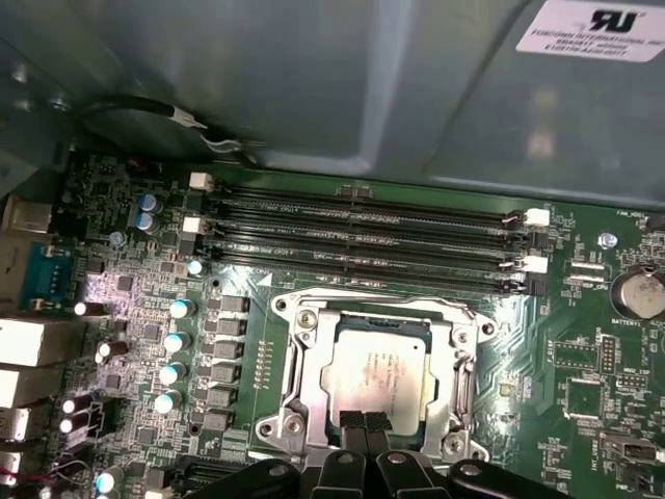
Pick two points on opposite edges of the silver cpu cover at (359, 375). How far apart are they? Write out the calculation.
Physical span ≈ 8.2 cm
Edge pixels: (285, 370), (473, 384)
Apparent span = √((473 − 285)² + (384 − 370)²) = 189 px
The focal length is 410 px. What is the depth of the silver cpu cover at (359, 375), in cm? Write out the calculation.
Depth = focal length × physical span ÷ apparent span = 410 × 8.2 ÷ 189 = 17.8 cm
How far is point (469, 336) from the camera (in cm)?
18.0
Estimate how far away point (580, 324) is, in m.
0.185
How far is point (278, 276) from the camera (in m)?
0.191
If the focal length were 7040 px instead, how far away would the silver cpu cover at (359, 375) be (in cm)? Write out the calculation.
Depth = focal length × physical span ÷ apparent span = 7040 × 8.2 ÷ 189 = 305.4 cm
